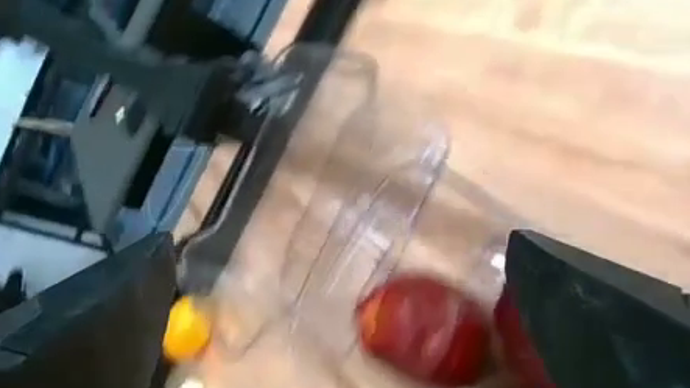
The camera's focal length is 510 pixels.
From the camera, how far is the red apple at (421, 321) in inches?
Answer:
The red apple at (421, 321) sits about 11.9 inches away.
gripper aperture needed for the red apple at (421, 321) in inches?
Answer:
Best guess: 3.2 inches.
